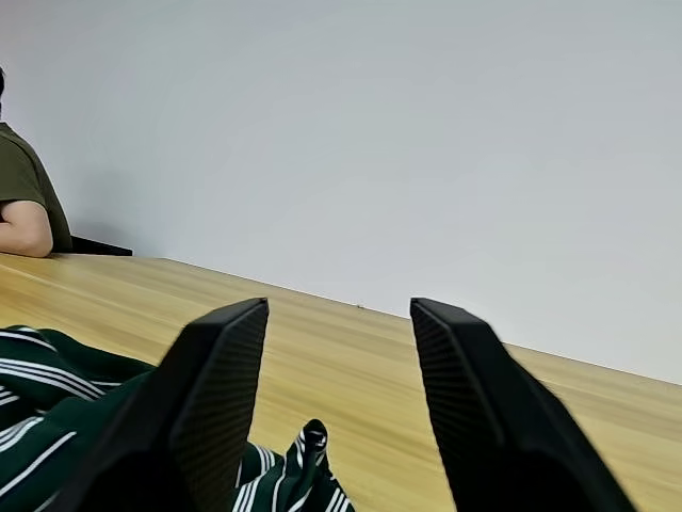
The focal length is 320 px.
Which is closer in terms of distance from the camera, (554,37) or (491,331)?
(491,331)

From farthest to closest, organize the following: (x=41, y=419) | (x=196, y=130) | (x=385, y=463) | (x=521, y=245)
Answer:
1. (x=196, y=130)
2. (x=521, y=245)
3. (x=385, y=463)
4. (x=41, y=419)

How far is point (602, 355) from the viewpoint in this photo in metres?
0.584

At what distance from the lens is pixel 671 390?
514 mm

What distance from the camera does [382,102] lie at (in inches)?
25.66

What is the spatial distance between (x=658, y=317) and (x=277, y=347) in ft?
2.087

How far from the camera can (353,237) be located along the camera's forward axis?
71.8 centimetres

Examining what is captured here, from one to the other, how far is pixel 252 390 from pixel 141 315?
48.0 cm

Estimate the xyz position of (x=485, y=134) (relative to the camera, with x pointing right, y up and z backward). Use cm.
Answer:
(26.5, 26.0, -59.9)

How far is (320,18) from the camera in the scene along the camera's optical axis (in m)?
0.671

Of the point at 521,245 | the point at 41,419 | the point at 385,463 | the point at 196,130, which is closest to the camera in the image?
the point at 41,419

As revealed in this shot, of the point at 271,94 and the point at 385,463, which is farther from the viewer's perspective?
the point at 271,94

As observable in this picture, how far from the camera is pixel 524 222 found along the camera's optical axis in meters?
0.598

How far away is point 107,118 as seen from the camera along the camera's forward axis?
2.921ft

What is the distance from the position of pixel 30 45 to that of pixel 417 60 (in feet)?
3.785

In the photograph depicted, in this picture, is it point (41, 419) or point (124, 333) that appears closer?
point (41, 419)

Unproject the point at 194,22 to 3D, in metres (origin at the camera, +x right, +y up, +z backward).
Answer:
(-0.352, 0.602, -0.769)

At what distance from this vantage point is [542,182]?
22.86 inches

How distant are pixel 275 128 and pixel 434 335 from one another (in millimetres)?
778

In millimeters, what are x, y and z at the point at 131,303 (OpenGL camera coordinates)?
(-343, -45, -528)

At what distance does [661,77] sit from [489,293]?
428mm

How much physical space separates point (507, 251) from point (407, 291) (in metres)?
0.207

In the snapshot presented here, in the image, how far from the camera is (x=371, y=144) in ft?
2.226
